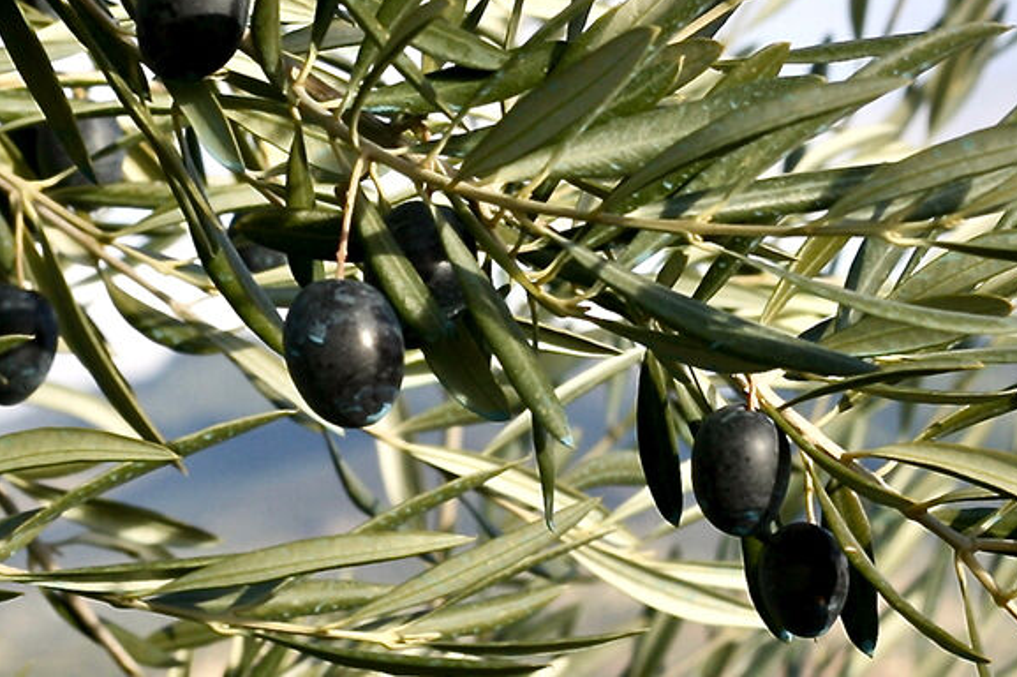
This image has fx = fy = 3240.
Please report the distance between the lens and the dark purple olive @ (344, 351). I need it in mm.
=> The depth is 504 millimetres.
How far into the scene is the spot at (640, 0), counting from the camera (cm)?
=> It's roughly 53.0 centimetres from the lens.
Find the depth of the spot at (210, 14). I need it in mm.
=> Somewhere near 492 millimetres.
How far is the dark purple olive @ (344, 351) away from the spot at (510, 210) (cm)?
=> Somewhere around 3.4 centimetres.
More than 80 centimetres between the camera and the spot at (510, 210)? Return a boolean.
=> false
